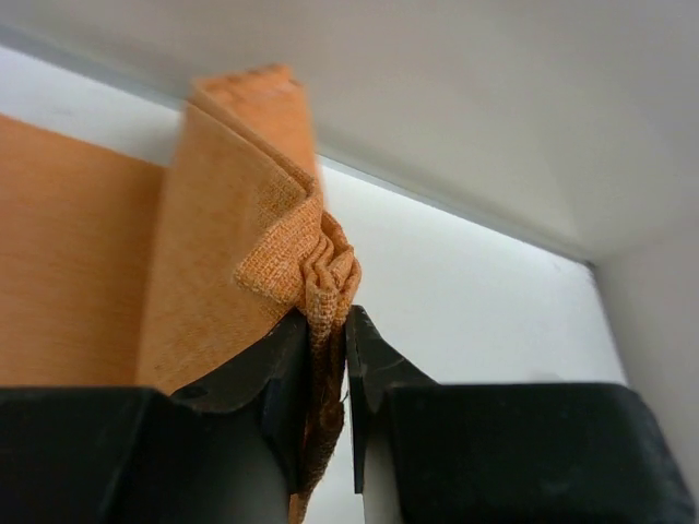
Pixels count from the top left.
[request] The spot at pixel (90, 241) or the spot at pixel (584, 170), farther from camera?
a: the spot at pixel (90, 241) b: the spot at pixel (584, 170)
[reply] b
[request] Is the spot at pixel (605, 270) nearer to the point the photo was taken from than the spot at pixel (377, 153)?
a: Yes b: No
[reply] b
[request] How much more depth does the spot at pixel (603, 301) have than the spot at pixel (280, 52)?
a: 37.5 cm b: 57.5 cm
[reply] a
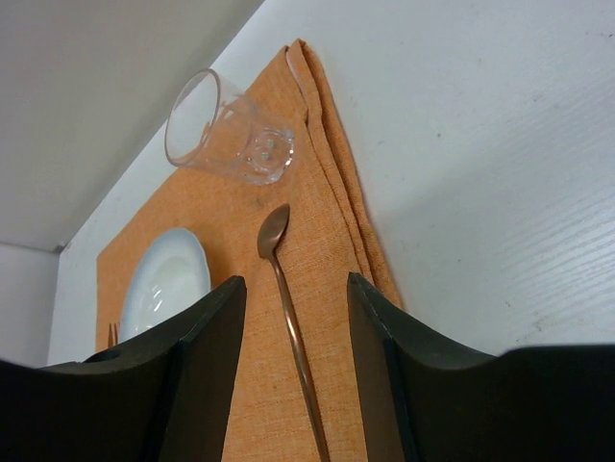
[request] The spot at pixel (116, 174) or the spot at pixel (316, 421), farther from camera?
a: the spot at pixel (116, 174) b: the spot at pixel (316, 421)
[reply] a
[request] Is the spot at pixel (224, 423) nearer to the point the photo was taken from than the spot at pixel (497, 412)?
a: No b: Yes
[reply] a
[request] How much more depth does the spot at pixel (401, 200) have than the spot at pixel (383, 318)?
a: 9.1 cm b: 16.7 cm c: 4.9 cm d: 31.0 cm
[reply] b
